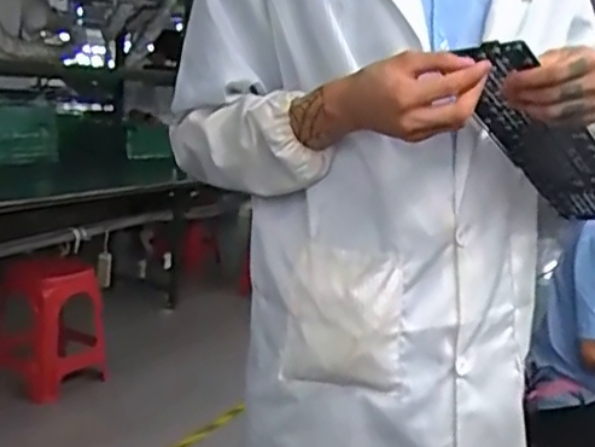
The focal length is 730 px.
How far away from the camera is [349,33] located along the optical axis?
76.2 centimetres

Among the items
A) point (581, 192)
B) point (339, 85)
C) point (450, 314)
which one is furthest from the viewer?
point (581, 192)

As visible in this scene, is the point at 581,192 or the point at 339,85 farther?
the point at 581,192

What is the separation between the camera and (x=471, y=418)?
0.846m

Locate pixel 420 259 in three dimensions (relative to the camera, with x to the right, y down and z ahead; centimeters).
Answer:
(13.2, 3.8, 78.6)

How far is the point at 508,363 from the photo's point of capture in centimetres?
87.0

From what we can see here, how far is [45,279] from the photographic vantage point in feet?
8.619

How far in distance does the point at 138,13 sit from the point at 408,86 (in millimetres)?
2366

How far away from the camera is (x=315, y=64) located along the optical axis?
77.0cm

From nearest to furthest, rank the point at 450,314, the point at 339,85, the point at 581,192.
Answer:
the point at 339,85, the point at 450,314, the point at 581,192

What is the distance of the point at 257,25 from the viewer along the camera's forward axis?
2.476ft

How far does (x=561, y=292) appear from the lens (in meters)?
1.528

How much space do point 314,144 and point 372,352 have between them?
0.229 metres

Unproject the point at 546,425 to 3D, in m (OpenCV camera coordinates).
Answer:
(0.537, 0.437, 1.584)

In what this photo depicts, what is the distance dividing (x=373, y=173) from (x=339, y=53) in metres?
0.131

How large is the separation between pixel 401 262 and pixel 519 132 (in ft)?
0.668

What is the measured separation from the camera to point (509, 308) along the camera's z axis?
856mm

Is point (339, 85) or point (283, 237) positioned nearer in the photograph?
point (339, 85)

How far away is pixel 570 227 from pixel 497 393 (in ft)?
2.413

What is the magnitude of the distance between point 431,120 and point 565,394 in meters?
1.083

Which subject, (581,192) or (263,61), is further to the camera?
(581,192)

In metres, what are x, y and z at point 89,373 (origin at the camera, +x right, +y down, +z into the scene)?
(-0.802, 0.580, 2.803)

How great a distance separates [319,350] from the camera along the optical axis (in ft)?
2.594
